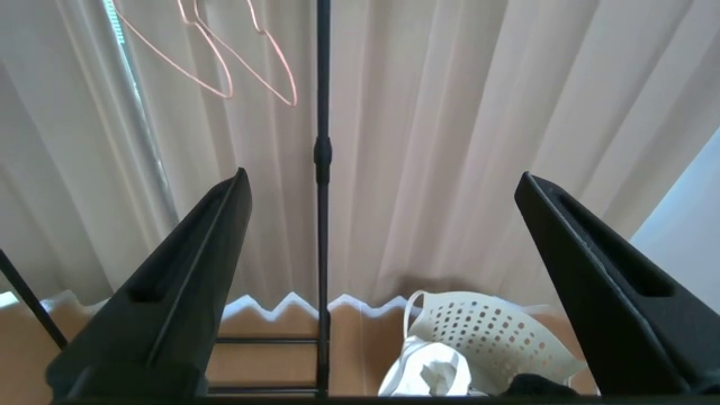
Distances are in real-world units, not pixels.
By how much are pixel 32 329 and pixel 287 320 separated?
2.818 ft

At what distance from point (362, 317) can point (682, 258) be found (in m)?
0.984

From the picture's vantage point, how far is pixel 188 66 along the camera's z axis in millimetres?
786

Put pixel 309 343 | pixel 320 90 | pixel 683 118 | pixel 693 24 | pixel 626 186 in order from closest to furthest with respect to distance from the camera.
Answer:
1. pixel 320 90
2. pixel 693 24
3. pixel 683 118
4. pixel 626 186
5. pixel 309 343

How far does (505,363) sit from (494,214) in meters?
0.470

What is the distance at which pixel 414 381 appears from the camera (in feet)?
2.744

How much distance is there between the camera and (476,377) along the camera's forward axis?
3.920 feet

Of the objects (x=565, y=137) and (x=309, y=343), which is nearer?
(x=565, y=137)

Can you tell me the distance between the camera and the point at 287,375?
1162 mm

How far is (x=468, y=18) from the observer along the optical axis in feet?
2.410

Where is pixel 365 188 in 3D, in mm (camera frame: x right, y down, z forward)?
(17, -45, 1051)

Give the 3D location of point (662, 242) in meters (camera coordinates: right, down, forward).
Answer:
(0.884, 0.111, 1.056)

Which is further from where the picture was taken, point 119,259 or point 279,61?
point 119,259

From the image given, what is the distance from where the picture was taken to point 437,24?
28.12 inches

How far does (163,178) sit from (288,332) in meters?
0.673

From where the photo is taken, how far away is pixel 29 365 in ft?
3.707

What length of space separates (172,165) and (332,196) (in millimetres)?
416

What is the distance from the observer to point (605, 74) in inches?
31.98

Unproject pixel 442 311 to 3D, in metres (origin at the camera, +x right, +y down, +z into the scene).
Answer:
(0.245, 0.314, 1.075)

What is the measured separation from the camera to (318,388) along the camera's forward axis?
1.121m

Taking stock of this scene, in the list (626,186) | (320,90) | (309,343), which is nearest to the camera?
(320,90)

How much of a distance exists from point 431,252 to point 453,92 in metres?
0.537

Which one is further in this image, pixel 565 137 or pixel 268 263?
pixel 268 263
